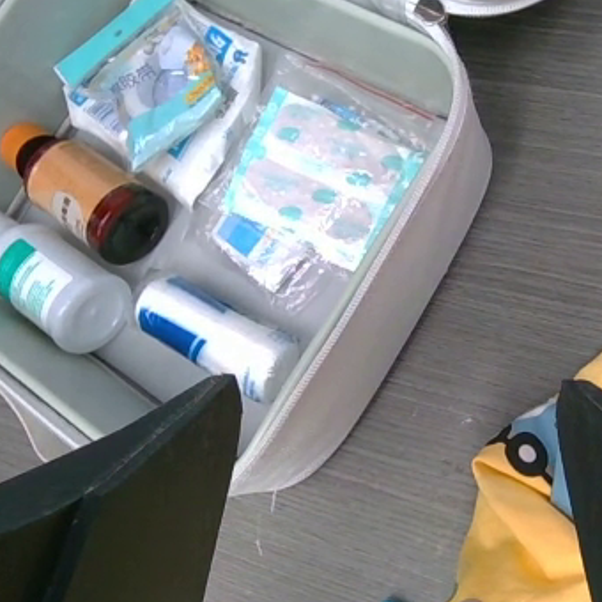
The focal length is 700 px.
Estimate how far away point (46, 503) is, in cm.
8.0
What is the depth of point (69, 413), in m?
0.291
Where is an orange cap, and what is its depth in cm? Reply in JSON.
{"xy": [20, 133], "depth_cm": 38.2}
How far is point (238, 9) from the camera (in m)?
0.384
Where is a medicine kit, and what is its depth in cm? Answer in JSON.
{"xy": [236, 38], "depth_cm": 37.6}
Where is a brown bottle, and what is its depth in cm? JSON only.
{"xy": [110, 213], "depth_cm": 34.6}
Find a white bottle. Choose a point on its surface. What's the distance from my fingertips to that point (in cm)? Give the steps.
Where the fingertips would meet: pixel (396, 394), depth ≈ 14.9 cm
White bottle: pixel (80, 303), depth ≈ 34.5 cm
Forward = object depth - fingertip depth = 34.5 - 14.9 = 19.6 cm
Right of the fingertips ≈ -16.0 cm
Down from the fingertips ≈ -2.1 cm
Distance = √(forward² + right² + down²) = √(19.6² + (-16.0)² + (-2.1)²) = 25.4 cm
